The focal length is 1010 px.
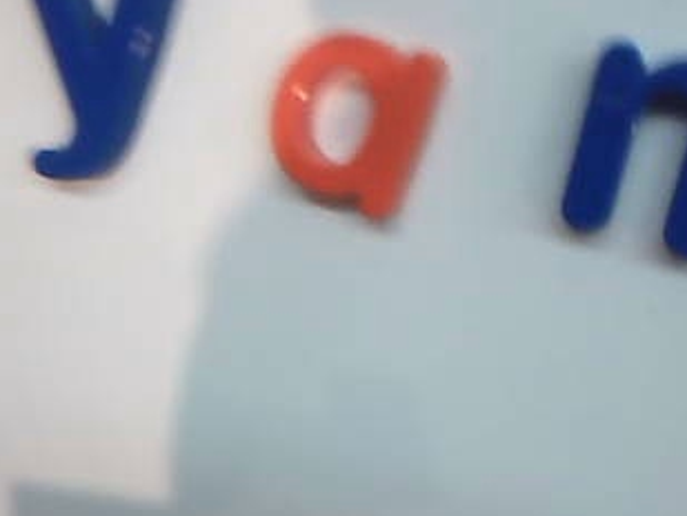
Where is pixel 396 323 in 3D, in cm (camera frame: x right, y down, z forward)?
(0.8, 0.9, 14.3)

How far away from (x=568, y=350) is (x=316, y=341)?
3.7 cm

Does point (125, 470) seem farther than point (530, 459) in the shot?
Yes

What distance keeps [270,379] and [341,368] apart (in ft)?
0.038

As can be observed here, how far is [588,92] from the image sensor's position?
0.427 feet

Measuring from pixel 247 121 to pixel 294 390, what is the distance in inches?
1.57

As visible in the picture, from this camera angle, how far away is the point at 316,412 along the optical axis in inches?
5.87

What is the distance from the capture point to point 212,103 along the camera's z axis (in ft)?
0.487

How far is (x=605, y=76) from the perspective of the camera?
0.412ft

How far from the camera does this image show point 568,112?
0.132m

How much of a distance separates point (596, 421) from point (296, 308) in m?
0.046

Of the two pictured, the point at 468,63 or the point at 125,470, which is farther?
the point at 125,470

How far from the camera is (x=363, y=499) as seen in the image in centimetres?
14.8

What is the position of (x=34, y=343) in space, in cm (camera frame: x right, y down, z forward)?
(-4.9, 1.4, 16.4)

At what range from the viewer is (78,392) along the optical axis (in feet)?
0.533

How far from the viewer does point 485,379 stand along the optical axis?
0.140 meters

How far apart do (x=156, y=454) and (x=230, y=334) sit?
2.4 cm

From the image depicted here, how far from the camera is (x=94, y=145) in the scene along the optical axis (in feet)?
0.496

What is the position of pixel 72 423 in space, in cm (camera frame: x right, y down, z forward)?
(-4.4, 2.7, 16.4)

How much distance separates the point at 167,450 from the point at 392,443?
0.037m
